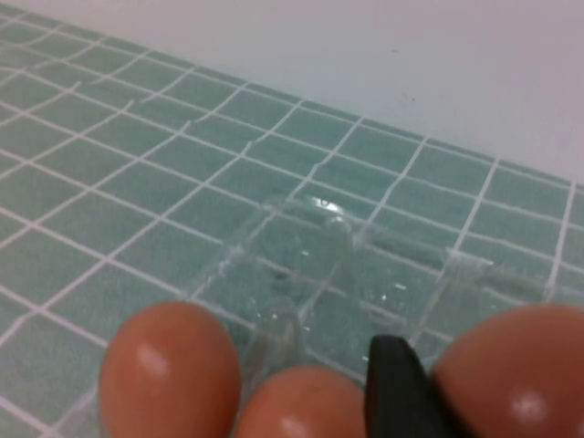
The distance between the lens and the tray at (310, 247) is 30.0 cm.
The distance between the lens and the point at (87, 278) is 26.8 cm.
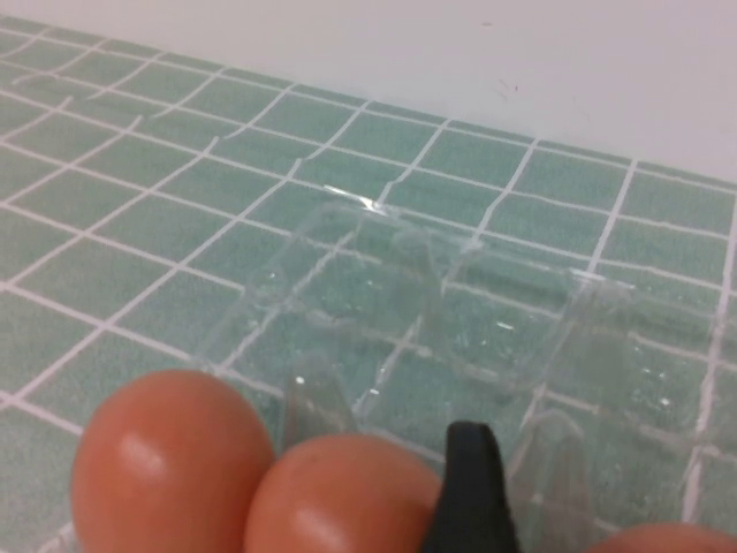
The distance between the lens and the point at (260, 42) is 43.8 cm.
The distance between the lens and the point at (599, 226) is 31.9 cm.
